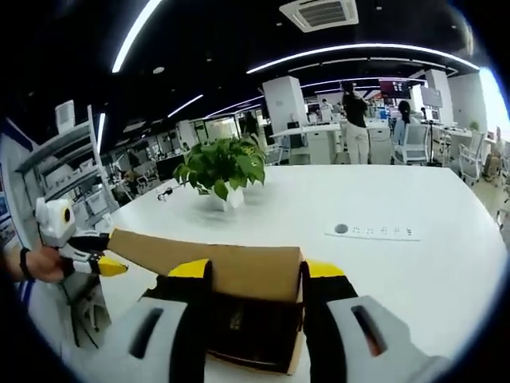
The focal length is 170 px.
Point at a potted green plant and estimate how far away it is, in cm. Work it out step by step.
Location: (223, 171)
Edge pixels: (201, 143), (244, 187)
Size in the image = √((244 − 201)² + (187 − 143)²) = 62 px
Actual size ≈ 22.7 cm
Depth = focal length × actual size ÷ size in the image = 170 × 22.7 ÷ 62 = 62.2 cm
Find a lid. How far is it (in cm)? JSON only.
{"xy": [240, 271], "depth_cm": 10.3}
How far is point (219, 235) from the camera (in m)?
0.533
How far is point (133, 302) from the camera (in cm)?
28.4
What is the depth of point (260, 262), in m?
0.107
